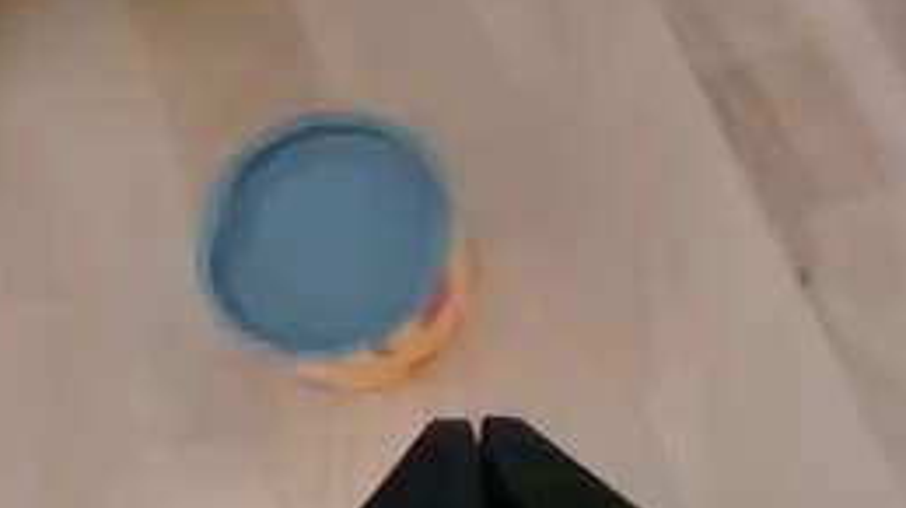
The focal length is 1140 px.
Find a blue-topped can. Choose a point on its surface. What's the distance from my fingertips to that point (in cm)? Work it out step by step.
Where the fingertips would meet: pixel (469, 462), depth ≈ 11.0 cm
Blue-topped can: pixel (334, 257), depth ≈ 26.8 cm
Forward = object depth - fingertip depth = 26.8 - 11.0 = 15.8 cm
Right of the fingertips ≈ -1.7 cm
Down from the fingertips ≈ -2.1 cm
Total distance = √(forward² + right² + down²) = √(15.8² + (-1.7)² + (-2.1)²) = 16.0 cm
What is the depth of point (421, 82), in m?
0.321
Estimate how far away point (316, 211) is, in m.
0.272
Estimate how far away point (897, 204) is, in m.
0.278
